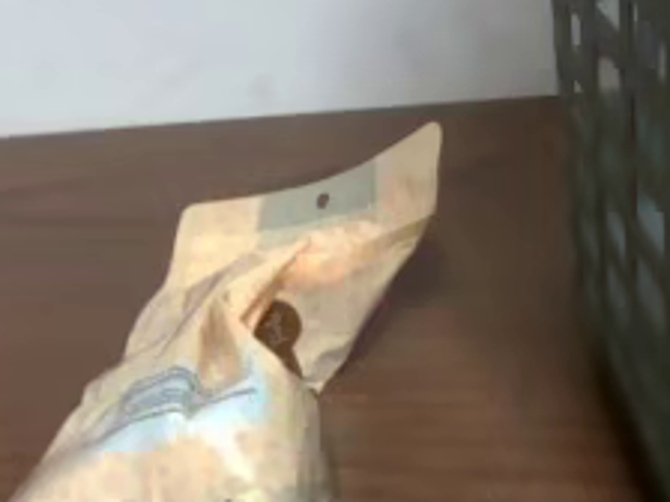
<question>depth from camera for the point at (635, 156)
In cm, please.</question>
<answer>26.2 centimetres.</answer>
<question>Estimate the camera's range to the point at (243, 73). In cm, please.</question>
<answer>62.4 centimetres.</answer>
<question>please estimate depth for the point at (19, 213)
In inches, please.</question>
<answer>21.7 inches.</answer>
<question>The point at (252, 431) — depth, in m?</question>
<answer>0.300 metres.</answer>
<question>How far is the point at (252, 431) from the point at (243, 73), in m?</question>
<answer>0.367 metres.</answer>
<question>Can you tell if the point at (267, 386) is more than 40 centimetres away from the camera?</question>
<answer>No.</answer>
